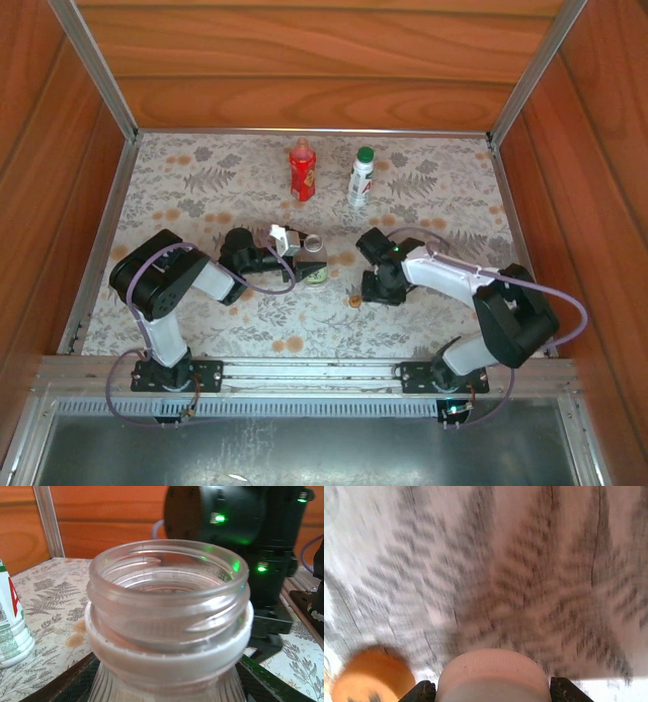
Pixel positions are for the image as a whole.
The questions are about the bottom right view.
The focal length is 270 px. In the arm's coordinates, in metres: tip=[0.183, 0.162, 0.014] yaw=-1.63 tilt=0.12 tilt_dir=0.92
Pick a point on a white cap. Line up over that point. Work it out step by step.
White cap: pixel (494, 696)
Going straight down, the gripper lands at: (493, 692)
Offset right in the picture: about 0.002 m
Offset up in the picture: about 0.007 m
Picture right, in the arm's axes = (cos(yaw), sin(yaw)) = (cos(-1.63), sin(-1.63)) = (-0.059, -0.998)
Picture up, in the arm's axes = (-sin(yaw), cos(yaw)) = (0.998, -0.059)
Move = offset right * picture right + offset up * picture up = 0.002 * (-0.059, -0.998) + 0.007 * (0.998, -0.059) = (0.007, -0.002) m
New position = tip + move = (0.183, 0.162) + (0.007, -0.002) = (0.190, 0.160) m
Distance to move = sqrt(0.007^2 + (-0.002)^2) = 0.007 m
Lined up before the move (within 0.02 m)? 0.007 < 0.02, so yes
